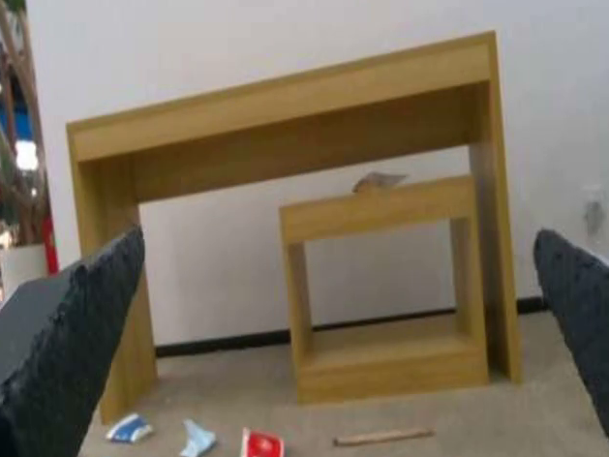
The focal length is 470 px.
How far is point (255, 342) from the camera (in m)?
2.146
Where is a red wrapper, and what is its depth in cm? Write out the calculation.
Location: (263, 448)
Endpoints: (241, 450), (283, 454)
Size in pixels = sqrt((283 - 241)^2 + (454 - 450)^2) = 42 px
Physical size ≈ 10.5 cm
Depth = focal length * physical size / size in pixels = 470 * 10.5 / 42 = 117.5 cm
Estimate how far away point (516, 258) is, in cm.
195.8
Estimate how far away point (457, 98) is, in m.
1.661
